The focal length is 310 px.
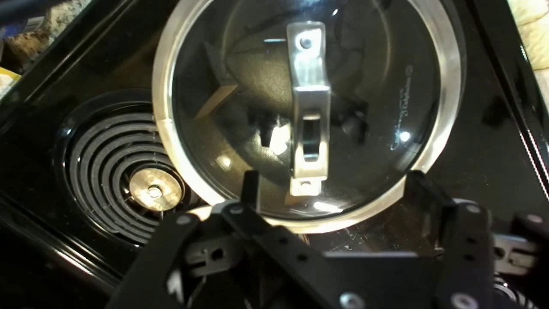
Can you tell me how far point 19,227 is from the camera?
385 mm

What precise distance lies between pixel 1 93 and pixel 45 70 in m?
0.092

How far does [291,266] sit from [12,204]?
443mm

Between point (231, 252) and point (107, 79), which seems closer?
point (231, 252)

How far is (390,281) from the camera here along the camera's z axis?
3.39 inches

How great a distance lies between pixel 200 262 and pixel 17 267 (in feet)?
1.477

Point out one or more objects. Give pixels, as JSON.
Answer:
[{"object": "arched metal handle", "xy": [311, 107]}, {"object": "lid", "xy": [364, 77]}]

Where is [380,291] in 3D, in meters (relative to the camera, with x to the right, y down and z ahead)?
(0.027, 0.036, 0.083)

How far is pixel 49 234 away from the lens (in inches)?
15.83

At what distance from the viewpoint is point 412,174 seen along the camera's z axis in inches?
6.15

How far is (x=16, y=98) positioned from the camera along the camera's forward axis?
1.031ft

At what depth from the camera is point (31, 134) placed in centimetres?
34.0

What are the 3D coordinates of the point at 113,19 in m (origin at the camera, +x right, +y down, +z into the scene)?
(-0.145, -0.121, 0.279)

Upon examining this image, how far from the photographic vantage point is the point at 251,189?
13.8 centimetres

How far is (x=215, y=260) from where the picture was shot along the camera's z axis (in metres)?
0.117

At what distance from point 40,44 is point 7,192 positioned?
180 millimetres

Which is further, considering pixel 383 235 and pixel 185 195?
pixel 383 235

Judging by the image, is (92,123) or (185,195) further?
(185,195)
